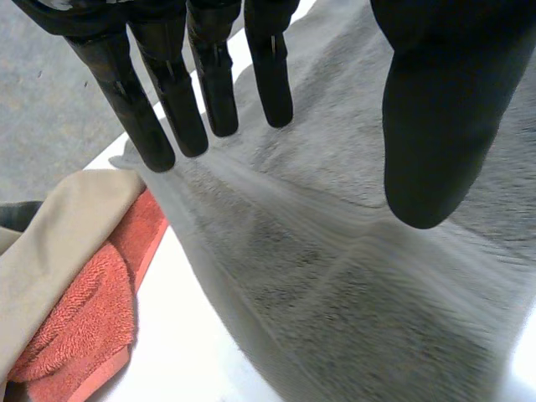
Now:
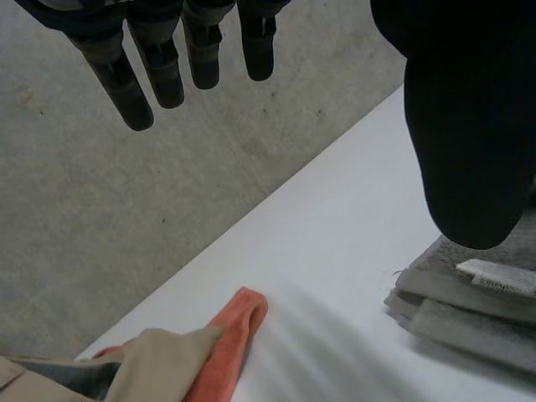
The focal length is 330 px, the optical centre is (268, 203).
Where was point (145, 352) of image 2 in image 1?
[72, 190]
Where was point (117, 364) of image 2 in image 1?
[42, 201]
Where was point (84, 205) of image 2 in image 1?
out of view
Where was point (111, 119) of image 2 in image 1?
out of view
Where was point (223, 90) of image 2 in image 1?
out of view
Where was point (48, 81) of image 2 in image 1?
out of view
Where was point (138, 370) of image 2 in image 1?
[65, 205]
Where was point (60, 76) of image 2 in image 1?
out of view
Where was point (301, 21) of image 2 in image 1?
out of view
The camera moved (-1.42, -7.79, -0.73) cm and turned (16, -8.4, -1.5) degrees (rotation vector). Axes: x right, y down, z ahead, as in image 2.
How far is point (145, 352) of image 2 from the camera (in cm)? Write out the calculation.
Match in image 1: (72, 190)
Lens distortion: small
Corrected for the turn = (72, 190) rotated by (-16, 8.4, 1.5) degrees = (128, 277)
Parallax in y = 277 - 352 = -75 px
Pixels from centre = 277 - 203 = 74 px
Depth = (focal length · move down - pixels from centre · move ahead) / parallax = (330 · (-7.79) - 74 · (-0.73)) / (-75) = (-2570.7 - (-54.02)) / (-75) = -2516.68 / (-75) = 33.6 cm
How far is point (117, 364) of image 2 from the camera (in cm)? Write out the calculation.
Match in image 1: (42, 201)
Lens distortion: small
Corrected for the turn = (42, 201) rotated by (-16, 8.4, 1.5) degrees = (100, 287)
Parallax in y = 287 - 364 = -77 px
Pixels from centre = 287 - 203 = 84 px
Depth = (focal length · move down - pixels from centre · move ahead) / parallax = (330 · (-7.79) - 84 · (-0.73)) / (-77) = (-2570.7 - (-61.32)) / (-77) = -2509.38 / (-77) = 32.6 cm
